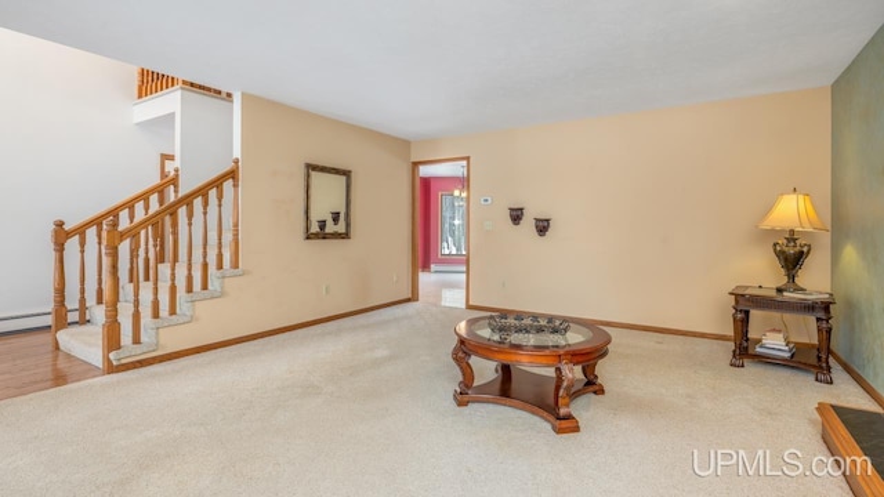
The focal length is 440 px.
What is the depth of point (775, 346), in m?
3.453
